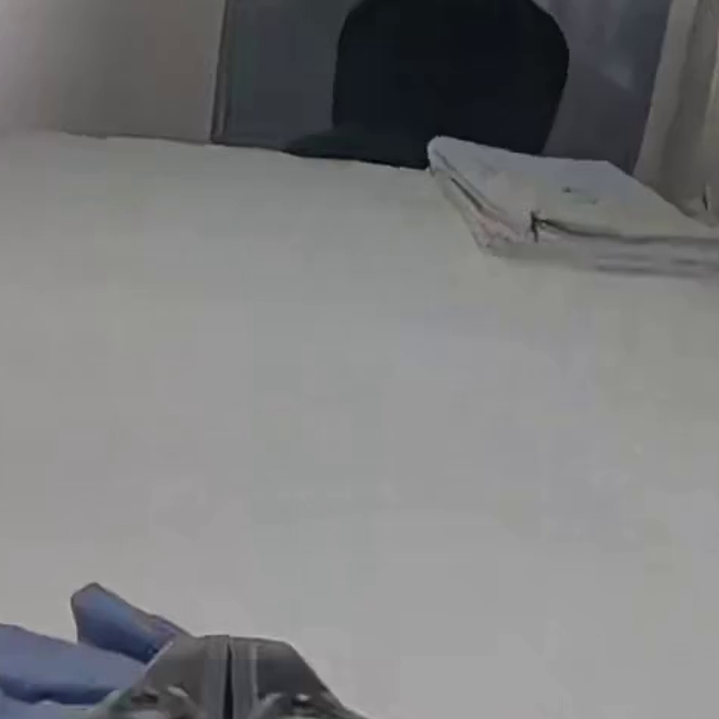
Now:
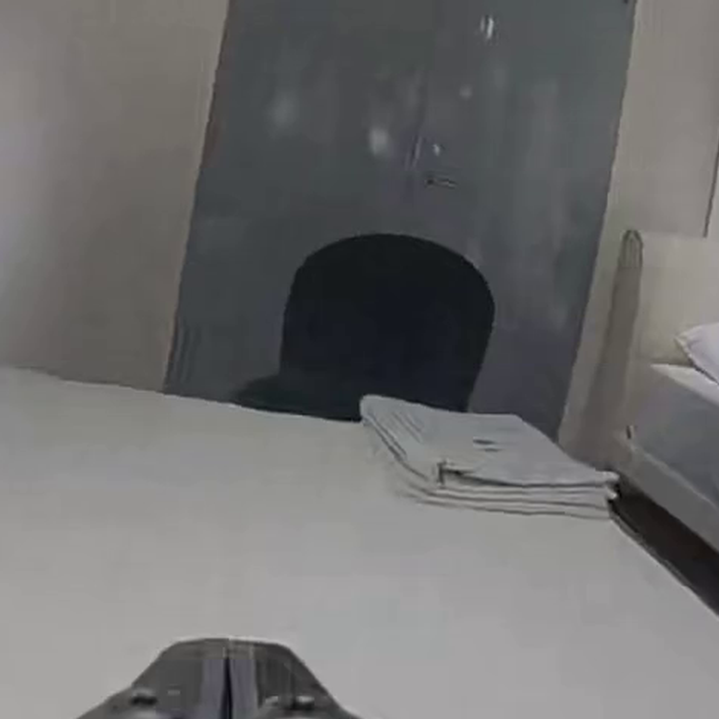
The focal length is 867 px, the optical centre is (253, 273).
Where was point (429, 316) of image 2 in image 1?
[495, 63]
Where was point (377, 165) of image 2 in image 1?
out of view
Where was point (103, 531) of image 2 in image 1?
[112, 302]
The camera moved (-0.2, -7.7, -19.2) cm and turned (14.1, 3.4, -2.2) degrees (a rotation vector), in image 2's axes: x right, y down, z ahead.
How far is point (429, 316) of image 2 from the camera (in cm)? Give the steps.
Match in image 1: (495, 63)
Lens distortion: too large to triangulate
Estimated depth ~ 201.5 cm
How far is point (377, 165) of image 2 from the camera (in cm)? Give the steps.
Match in image 1: out of view, so can't triangulate
Estimated depth ~ 292.3 cm
